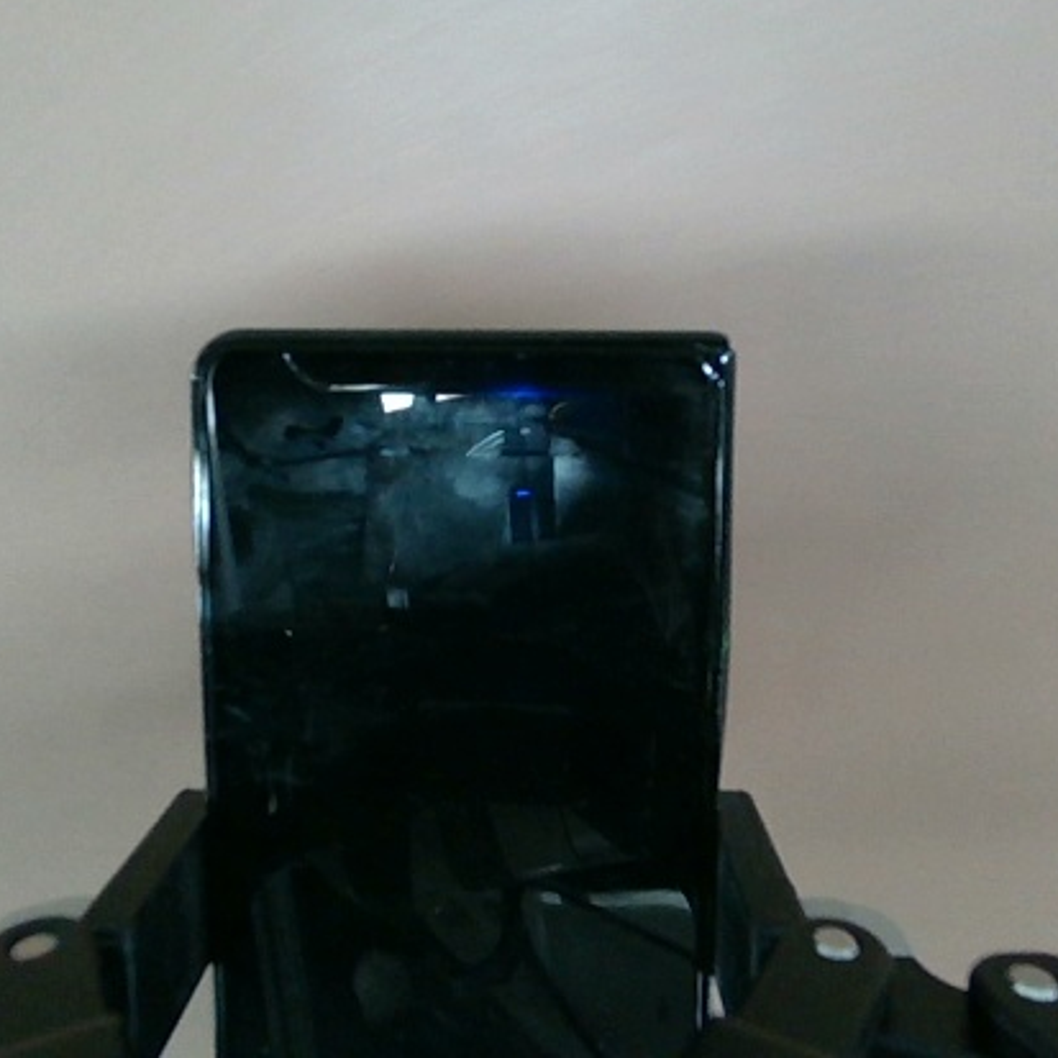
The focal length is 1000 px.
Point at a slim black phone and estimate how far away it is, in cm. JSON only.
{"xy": [462, 531], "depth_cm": 13.2}
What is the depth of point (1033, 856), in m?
0.268
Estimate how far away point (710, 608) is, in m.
0.134
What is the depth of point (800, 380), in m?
0.230
